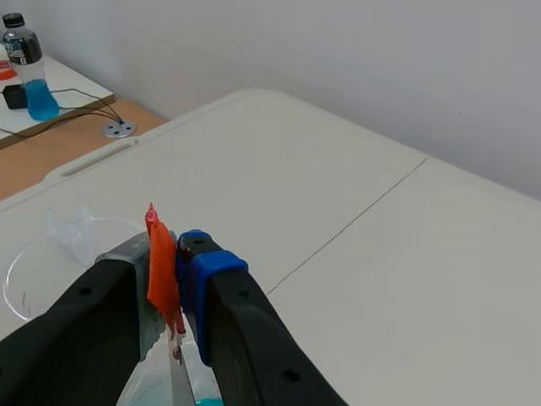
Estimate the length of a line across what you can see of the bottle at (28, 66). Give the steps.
True size ≈ 5.8 cm
Edge pixels: (17, 71), (42, 61)
Apparent size = sqrt((42 - 17)^2 + (71 - 61)^2) = 27 px
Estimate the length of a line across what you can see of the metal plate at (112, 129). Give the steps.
True size ≈ 7.7 cm
Edge pixels: (102, 129), (136, 129)
Apparent size = 136 - 102 = 34 px
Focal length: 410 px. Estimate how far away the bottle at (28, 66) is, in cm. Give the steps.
Distance from the camera = focal length * true size / apparent size = 410 * 5.8 / 27 = 88.1 cm
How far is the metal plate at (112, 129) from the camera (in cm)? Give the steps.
Distance from the camera = focal length * true size / apparent size = 410 * 7.7 / 34 = 92.9 cm
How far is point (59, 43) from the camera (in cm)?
113.7
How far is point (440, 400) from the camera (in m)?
0.28
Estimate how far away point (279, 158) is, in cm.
48.1
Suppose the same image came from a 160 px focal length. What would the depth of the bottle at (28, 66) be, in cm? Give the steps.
Distance from the camera = focal length * true size / apparent size = 160 * 5.8 / 27 = 34.4 cm
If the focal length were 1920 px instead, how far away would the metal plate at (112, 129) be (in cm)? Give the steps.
Distance from the camera = focal length * true size / apparent size = 1920 * 7.7 / 34 = 434.8 cm
